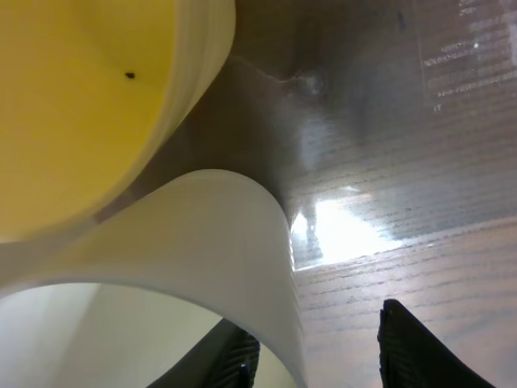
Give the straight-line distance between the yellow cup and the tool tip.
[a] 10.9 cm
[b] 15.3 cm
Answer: a
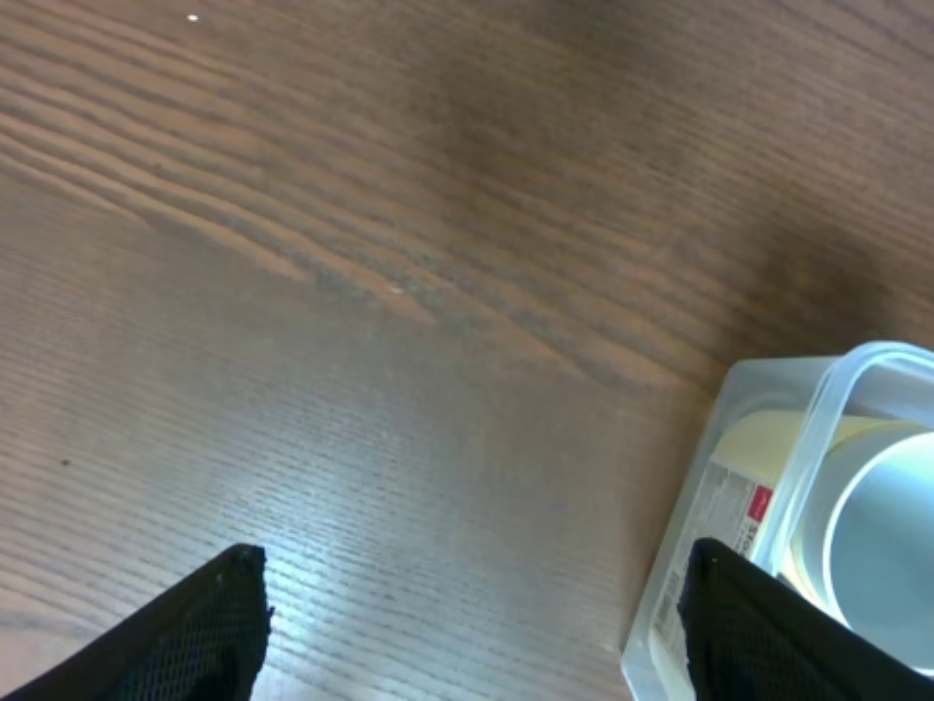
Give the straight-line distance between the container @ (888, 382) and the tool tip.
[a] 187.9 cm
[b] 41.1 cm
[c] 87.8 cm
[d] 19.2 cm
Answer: d
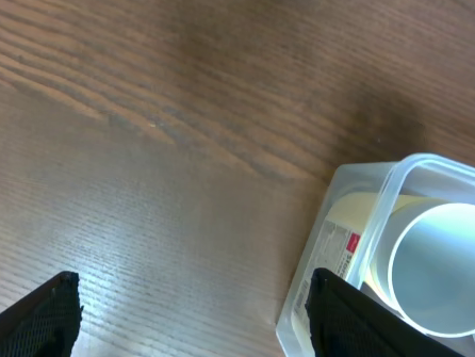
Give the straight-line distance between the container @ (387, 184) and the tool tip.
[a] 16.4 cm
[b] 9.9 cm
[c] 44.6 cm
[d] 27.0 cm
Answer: a
